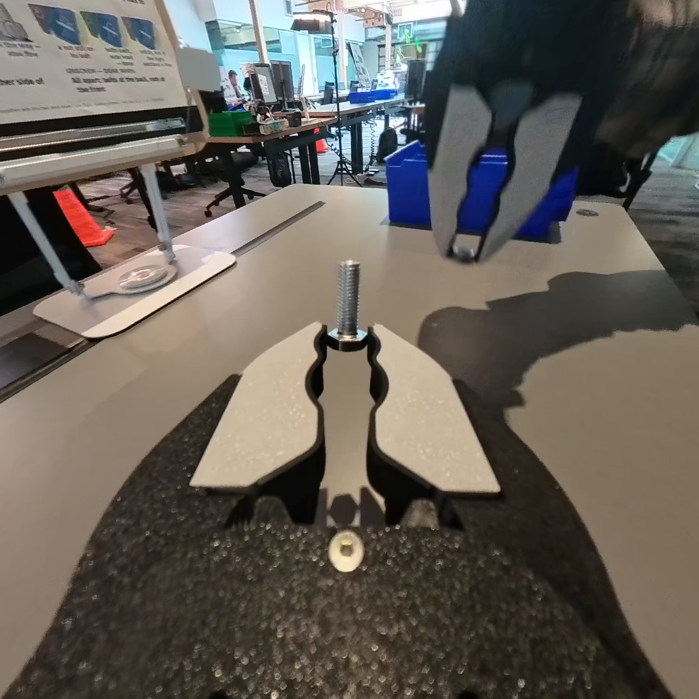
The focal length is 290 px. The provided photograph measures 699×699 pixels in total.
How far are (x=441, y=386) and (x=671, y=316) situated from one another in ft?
1.247

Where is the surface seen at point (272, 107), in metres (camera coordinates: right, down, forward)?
(-0.788, -2.483, 3.015)

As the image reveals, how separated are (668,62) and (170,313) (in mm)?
473

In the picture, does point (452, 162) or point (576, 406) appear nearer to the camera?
point (452, 162)

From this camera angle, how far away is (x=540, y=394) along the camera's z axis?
0.241 m

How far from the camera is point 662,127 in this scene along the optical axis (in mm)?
219

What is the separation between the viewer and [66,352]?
0.314 m

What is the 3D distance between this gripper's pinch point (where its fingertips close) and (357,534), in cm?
10.1

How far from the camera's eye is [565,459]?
20.0 cm

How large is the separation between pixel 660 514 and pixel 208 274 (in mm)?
504

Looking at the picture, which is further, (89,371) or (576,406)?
(89,371)

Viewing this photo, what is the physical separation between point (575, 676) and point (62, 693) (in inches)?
2.54

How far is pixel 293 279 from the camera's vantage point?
0.411 meters

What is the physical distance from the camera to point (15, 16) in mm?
247

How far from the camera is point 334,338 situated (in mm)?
127

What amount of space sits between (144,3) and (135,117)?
124 mm

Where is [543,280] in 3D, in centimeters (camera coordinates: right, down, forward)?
(24.8, -8.9, 37.5)

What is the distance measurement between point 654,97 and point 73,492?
0.483 m

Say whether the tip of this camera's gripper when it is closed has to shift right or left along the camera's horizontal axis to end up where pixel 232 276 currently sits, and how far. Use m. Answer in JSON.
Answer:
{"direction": "left", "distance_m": 0.169}

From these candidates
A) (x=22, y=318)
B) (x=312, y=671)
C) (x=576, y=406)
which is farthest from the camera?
(x=22, y=318)

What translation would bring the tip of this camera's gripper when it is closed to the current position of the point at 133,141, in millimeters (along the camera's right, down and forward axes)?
(-245, -227, 190)

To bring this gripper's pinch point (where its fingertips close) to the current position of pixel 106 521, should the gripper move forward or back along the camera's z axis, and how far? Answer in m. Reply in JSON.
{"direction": "back", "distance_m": 0.087}

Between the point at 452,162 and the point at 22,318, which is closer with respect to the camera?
the point at 452,162

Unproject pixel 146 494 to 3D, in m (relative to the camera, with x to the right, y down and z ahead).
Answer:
(-0.042, 0.030, 0.061)

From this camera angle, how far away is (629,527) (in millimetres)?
168

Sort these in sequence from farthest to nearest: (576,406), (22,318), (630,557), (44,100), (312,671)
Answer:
(22,318), (44,100), (576,406), (630,557), (312,671)

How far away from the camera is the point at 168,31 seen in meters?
0.351
